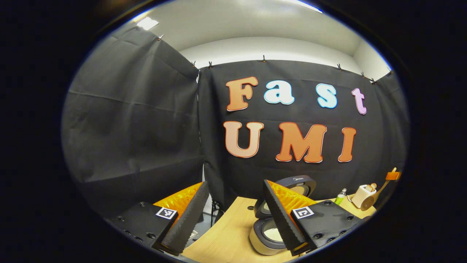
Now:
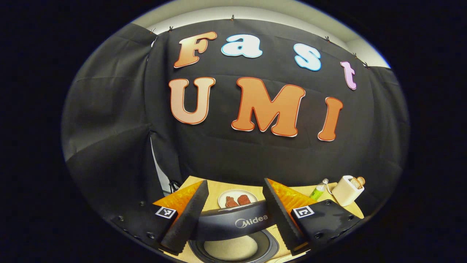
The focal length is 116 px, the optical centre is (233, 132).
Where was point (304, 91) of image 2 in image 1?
[325, 127]
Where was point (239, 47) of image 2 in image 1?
[277, 95]
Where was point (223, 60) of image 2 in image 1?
[266, 106]
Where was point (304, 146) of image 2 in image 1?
[328, 168]
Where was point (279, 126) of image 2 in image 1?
[309, 156]
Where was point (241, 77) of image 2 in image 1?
[282, 122]
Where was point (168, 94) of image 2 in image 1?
[221, 132]
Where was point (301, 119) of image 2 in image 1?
[325, 148]
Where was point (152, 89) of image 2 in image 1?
[206, 126]
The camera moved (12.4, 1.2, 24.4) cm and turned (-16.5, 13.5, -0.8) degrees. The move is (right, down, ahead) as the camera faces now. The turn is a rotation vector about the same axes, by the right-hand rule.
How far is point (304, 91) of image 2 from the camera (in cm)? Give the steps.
Match in image 1: (325, 127)
Lens distortion: too large to triangulate
Depth by eye ~ 49.6 cm
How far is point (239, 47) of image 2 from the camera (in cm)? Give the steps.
Match in image 1: (277, 95)
Lens distortion: too large to triangulate
Depth by eye ~ 50.0 cm
